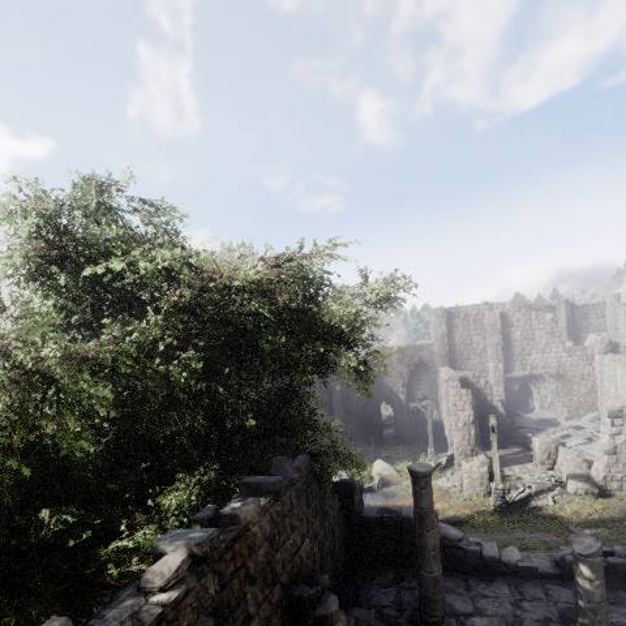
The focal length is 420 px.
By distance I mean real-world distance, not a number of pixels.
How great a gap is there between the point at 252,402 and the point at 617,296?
2025 inches

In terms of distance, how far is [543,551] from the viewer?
52.6 ft

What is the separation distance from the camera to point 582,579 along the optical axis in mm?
8799

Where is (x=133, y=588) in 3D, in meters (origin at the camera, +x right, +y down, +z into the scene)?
(-2.06, 3.19, 4.52)

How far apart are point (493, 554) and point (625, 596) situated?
3.14m

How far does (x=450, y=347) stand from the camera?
139 feet

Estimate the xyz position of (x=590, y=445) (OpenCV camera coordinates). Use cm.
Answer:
(2068, 1003, 3036)

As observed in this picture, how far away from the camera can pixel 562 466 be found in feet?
76.0

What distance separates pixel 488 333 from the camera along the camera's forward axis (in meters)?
41.2

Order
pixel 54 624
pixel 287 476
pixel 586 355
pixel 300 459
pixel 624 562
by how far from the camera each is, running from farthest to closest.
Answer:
pixel 586 355 → pixel 624 562 → pixel 300 459 → pixel 287 476 → pixel 54 624

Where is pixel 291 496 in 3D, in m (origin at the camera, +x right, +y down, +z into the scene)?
(-0.43, 3.70, 8.04)

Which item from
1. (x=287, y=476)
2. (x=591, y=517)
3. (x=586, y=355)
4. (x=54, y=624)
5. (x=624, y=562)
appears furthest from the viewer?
(x=586, y=355)

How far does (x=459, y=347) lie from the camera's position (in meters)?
42.1

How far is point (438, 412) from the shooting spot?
138 feet

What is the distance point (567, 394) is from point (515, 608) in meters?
35.1

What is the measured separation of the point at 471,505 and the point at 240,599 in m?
19.4

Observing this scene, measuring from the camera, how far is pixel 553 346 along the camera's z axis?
40100 mm

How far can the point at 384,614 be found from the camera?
33.5 ft

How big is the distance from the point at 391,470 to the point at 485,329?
19.9m

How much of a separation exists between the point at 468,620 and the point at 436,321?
34.4 metres

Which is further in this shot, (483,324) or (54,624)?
(483,324)

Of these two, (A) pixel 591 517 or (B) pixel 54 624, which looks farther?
(A) pixel 591 517
